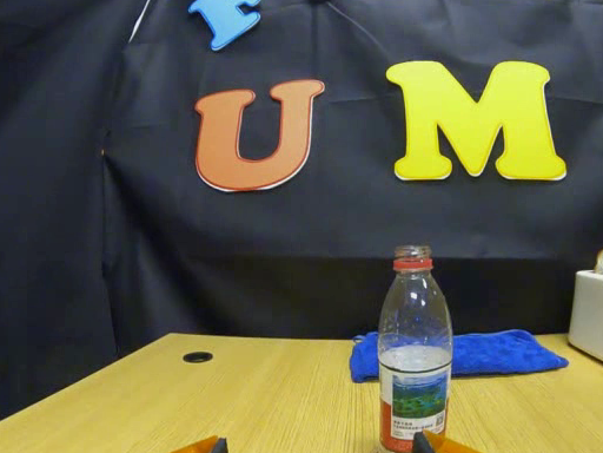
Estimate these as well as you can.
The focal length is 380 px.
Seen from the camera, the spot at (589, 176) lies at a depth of 57.5 centimeters.
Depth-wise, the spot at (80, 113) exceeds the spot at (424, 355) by 55.0 centimeters.
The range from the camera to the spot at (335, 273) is 67.2 centimeters.
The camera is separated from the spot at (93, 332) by 74.0 centimeters.
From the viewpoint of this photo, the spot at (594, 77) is 58.3 centimeters away.
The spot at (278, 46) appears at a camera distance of 80.5 centimeters.
